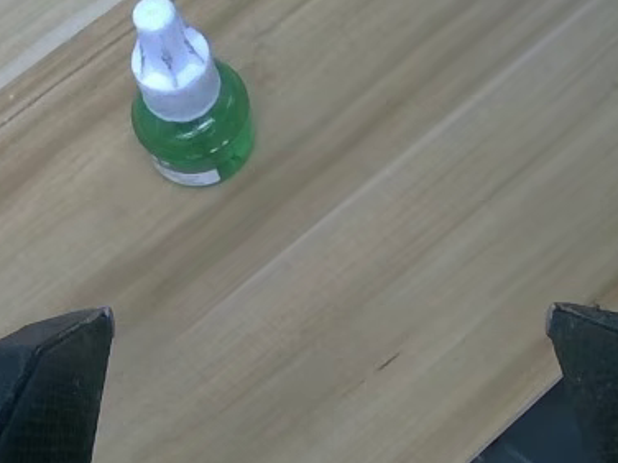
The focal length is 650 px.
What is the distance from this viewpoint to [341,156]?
250 mm

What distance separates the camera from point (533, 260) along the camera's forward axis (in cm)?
23.2

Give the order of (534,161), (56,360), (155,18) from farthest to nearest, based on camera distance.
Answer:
(534,161) → (155,18) → (56,360)

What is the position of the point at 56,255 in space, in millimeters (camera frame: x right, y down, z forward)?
(-96, 9, 243)

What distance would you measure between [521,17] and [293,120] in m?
0.100

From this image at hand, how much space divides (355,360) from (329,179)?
69 mm

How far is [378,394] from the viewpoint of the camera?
21.9cm

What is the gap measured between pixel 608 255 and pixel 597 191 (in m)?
0.024

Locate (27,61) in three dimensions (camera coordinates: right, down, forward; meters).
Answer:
(-0.121, -0.073, 0.279)

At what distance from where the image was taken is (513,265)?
0.232 meters

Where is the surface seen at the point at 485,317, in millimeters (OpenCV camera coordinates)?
(61, 30, 226)

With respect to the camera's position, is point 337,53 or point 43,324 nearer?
point 43,324

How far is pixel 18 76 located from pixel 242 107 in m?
0.116

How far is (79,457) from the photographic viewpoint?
8.1cm

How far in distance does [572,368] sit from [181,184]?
17.8 cm

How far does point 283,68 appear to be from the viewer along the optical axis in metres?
0.266

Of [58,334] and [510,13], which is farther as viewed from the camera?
[510,13]

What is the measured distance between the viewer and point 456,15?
0.269 meters

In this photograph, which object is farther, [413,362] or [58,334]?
[413,362]

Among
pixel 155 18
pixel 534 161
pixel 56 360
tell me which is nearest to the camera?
pixel 56 360

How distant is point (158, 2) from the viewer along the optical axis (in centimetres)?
18.6

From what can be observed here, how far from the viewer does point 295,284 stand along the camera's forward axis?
0.764 feet

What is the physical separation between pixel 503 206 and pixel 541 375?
0.202ft
